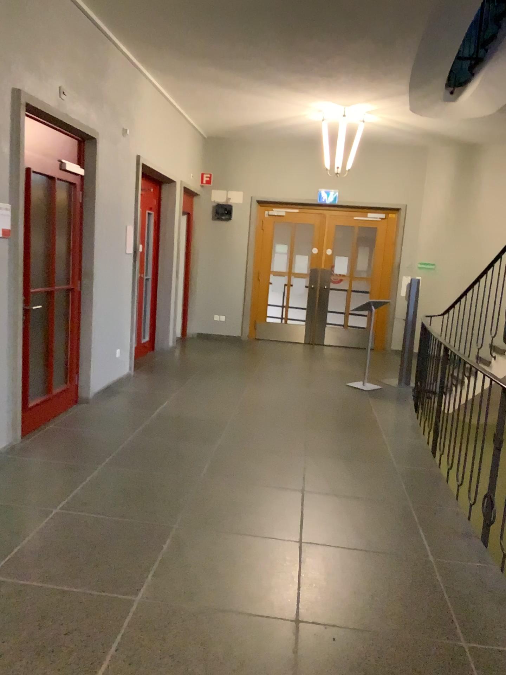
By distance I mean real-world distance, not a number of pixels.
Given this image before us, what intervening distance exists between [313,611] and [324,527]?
2.52ft

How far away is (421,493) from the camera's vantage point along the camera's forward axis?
12.3 feet

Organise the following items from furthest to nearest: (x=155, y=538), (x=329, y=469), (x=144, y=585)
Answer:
(x=329, y=469), (x=155, y=538), (x=144, y=585)

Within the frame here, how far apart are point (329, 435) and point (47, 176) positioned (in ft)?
10.0

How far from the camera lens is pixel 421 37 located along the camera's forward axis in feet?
14.8

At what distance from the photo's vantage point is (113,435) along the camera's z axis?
173 inches

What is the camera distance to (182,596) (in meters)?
2.46

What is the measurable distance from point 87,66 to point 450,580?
15.3ft

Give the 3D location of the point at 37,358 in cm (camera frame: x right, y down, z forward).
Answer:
(-165, 22, 434)

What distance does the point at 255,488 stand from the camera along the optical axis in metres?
3.63

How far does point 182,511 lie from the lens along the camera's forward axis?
323 centimetres

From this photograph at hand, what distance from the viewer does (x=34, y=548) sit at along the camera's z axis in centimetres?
272

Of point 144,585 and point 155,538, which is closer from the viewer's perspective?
point 144,585

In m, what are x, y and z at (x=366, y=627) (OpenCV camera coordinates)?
(0.48, 1.24, 2.35)

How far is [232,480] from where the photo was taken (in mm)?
3721

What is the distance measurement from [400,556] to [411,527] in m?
0.36

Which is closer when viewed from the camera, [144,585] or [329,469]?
[144,585]

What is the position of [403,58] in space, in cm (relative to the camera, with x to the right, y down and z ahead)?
(131, -236, 490)

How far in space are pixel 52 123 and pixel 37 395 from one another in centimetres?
209

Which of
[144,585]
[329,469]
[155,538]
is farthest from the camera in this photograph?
[329,469]

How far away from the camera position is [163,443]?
4305 mm

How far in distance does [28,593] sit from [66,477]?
1.22 meters
